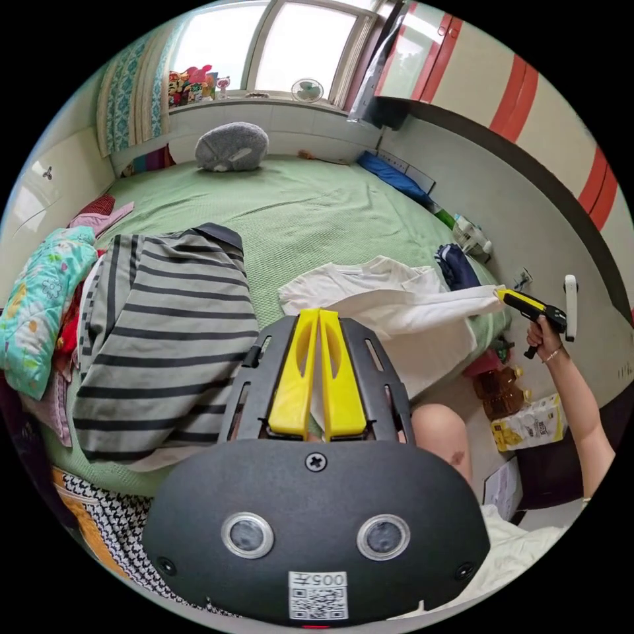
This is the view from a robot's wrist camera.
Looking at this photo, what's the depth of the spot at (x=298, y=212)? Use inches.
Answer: approximately 27.0 in
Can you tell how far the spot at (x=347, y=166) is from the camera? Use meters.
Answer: approximately 1.317 m
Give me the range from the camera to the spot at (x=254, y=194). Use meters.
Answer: approximately 0.737 m
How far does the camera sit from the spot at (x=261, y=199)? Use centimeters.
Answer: approximately 70.8 cm
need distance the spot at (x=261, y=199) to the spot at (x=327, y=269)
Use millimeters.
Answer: approximately 513 mm
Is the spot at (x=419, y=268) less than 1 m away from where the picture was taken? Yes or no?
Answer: yes
